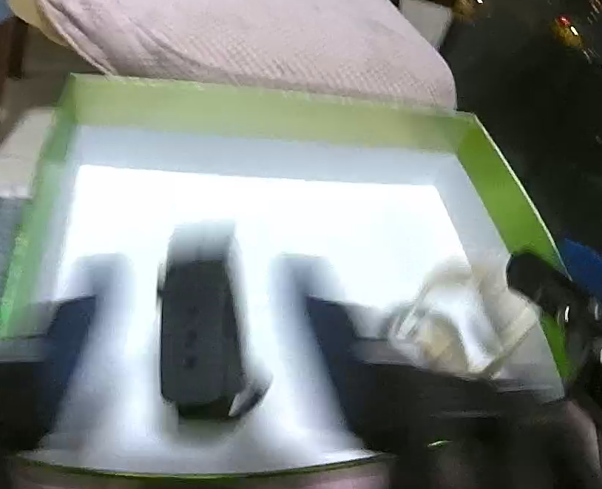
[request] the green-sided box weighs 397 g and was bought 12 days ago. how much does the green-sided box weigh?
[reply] the green-sided box weighs 397 g.
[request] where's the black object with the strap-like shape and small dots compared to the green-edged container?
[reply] the black object is inside the green-edged container.
[request] How far would I have to move to get from pixel (x=522, y=28) to the shallow green box at (x=273, y=101) in a straight line (mm)?
[reply] 925
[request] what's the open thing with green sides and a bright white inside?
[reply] a shallow box
[request] what depth is pixel (x=538, y=197) at
(Unit: mm)
[reply] 891
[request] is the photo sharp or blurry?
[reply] blurry, with motion blur
